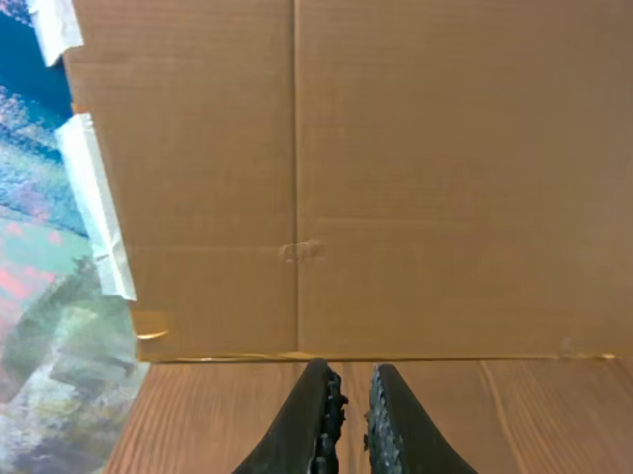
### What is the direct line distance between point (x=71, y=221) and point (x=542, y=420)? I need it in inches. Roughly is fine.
24

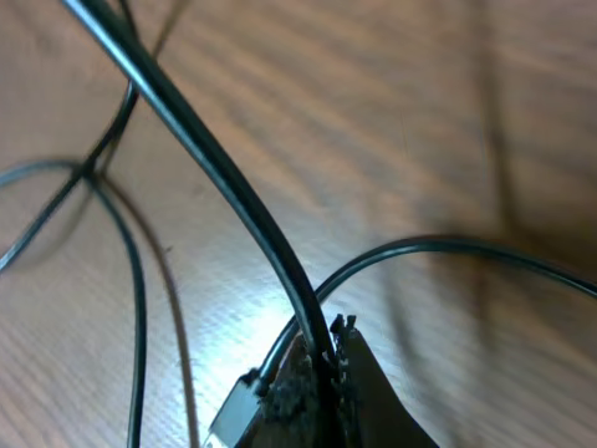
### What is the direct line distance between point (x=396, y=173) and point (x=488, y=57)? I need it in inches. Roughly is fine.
2

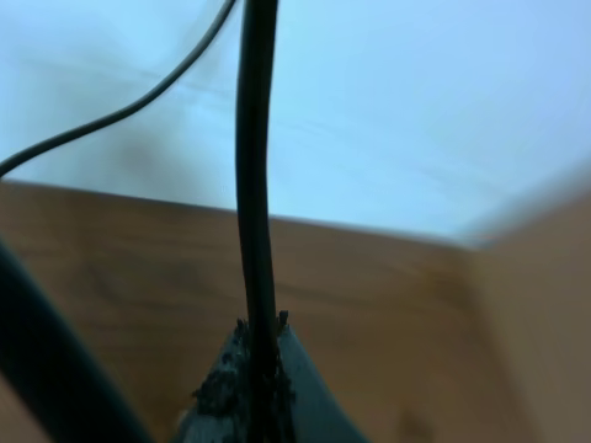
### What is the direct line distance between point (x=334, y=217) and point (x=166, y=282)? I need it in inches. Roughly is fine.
9

